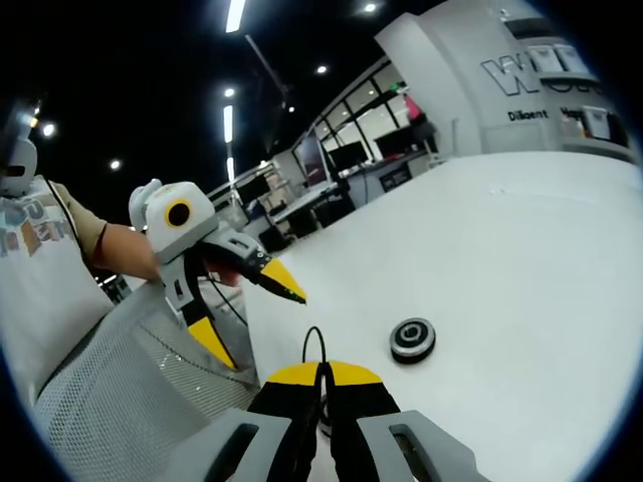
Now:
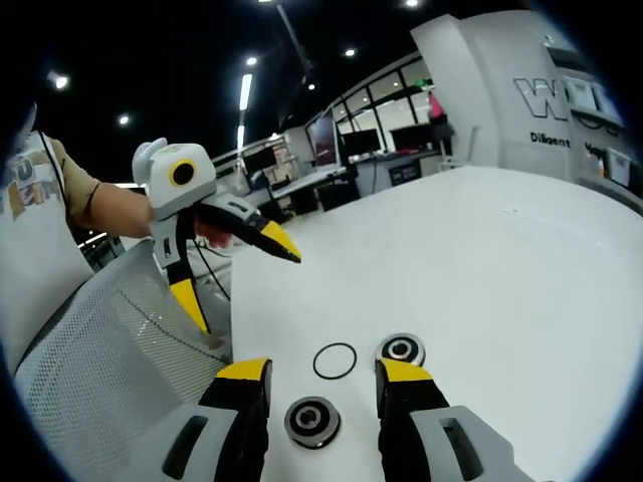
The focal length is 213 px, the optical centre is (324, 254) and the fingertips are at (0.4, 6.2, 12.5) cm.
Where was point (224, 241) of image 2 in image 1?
[232, 279]
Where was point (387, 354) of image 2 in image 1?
[399, 339]
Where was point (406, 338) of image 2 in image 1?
[416, 322]
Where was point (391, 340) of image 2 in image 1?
[402, 326]
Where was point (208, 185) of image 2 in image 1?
[206, 222]
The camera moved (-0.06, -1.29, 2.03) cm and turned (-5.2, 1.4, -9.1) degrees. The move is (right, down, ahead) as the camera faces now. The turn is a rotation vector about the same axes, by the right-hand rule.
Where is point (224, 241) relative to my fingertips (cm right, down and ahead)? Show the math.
Same point in image 1: (232, 279)
Lens distortion: too large to triangulate
Depth by eye ≈ 23.3 cm
Right of the camera ≈ -11.8 cm
Down from the camera ≈ -1.5 cm
From the fingertips = (right, down, depth) - fingertips = (-11.8, -1.5, 23.3) - (0.4, 6.2, 12.5) = (-12.2, -7.7, 10.8) cm
Between the fingers? no
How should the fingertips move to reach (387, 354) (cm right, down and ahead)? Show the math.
Same point in image 1: (399, 339)
Lens distortion: noticeable, but triangulation still works here
With the camera's turn undone = (399, 339) rotated by (5.2, -1.4, 9.1) degrees = (379, 327)
Disparity in y = 327 - 354 = -27 px
Pixels from centre = 327 - 254 = 73 px
Depth = (focal length × move down - pixels from centre × move ahead) / disparity = (213 × (-1.29) - 73 × 2.03) / (-27) = (-274.77 - 148.19) / (-27) = -422.96 / (-27) = 15.7 cm
Right of the camera ≈ 5.2 cm
Down from the camera ≈ 8.4 cm
From the fingertips = (right, down, depth) - fingertips = (5.2, 8.4, 15.7) - (0.4, 6.2, 12.5) = (4.8, 2.2, 3.2) cm
Between the fingers? no
